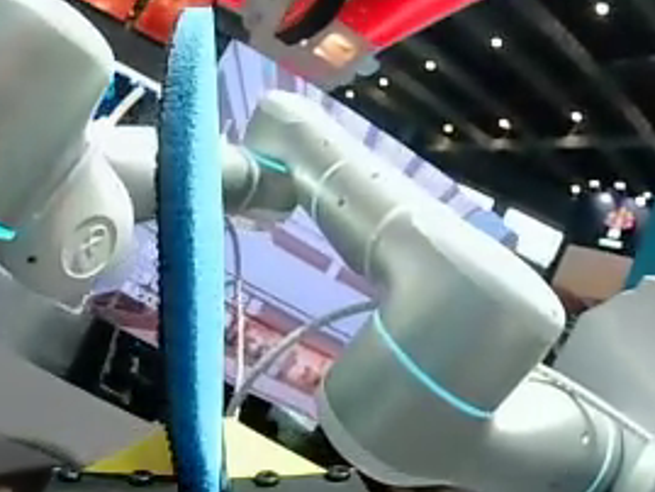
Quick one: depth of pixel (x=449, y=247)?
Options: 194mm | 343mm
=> 343mm
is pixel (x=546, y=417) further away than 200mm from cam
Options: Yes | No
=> Yes
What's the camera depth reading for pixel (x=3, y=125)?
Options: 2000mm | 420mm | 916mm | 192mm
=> 192mm
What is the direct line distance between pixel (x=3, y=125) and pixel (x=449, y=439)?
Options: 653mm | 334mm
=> 334mm
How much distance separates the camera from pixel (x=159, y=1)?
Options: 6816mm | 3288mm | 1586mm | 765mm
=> 6816mm
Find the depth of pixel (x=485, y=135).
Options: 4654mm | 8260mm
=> 8260mm
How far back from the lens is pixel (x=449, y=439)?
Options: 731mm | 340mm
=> 340mm
